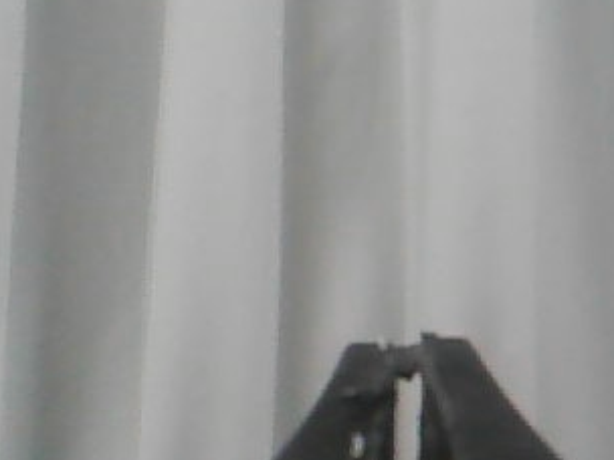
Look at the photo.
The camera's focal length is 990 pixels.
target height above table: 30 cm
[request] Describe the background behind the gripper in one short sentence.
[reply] The background is pale, curtain-like fabric hanging in vertical folds.
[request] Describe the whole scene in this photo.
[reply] Pale grey-white fabric hangs in tall vertical folds and fills most of the view. A dark gripper with two fingers close together pokes up from the bottom edge, right of centre. The picture is soft and slightly blurry, and no other objects are plain to see.
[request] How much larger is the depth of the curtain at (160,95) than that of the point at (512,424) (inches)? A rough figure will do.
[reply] 25 inches
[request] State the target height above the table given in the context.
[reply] The target height above the table is 30 cm.
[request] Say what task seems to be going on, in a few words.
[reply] Unclear; gripper facing hanging fabric.
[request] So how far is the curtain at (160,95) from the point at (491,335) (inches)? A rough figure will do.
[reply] 12 inches
